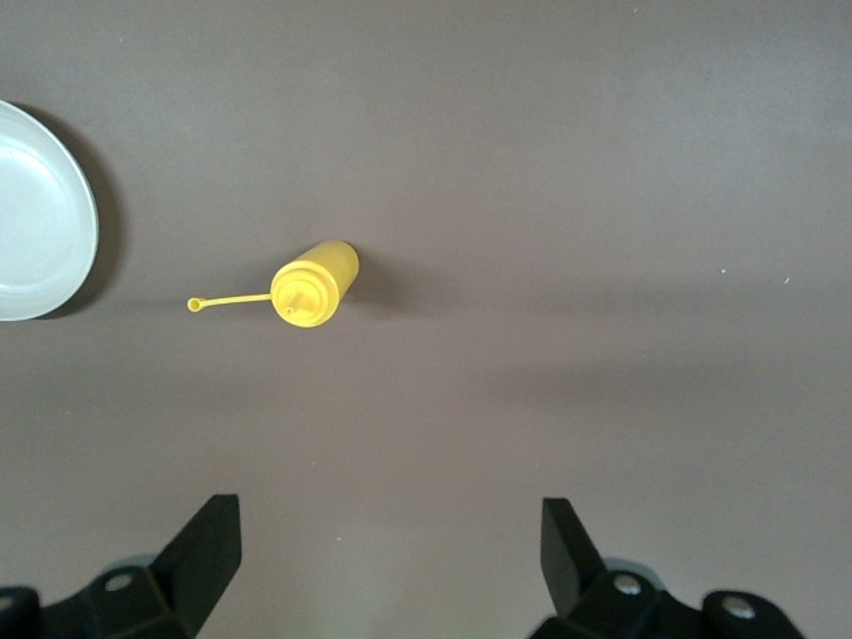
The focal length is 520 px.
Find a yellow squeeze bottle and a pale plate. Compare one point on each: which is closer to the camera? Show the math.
Yellow squeeze bottle: pixel (309, 286), depth ≈ 34.7 cm
Pale plate: pixel (48, 216), depth ≈ 47.1 cm
Comparison: 34.7 < 47.1
Closer to the camera: yellow squeeze bottle
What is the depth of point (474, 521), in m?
0.568
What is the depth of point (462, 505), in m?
0.563
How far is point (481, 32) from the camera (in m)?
0.442
